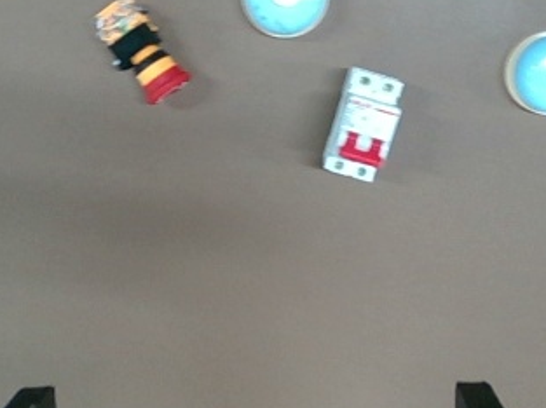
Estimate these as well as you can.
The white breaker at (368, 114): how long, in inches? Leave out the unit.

3.0

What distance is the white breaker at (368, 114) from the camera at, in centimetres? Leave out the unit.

46.6

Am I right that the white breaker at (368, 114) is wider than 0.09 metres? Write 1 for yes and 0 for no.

0

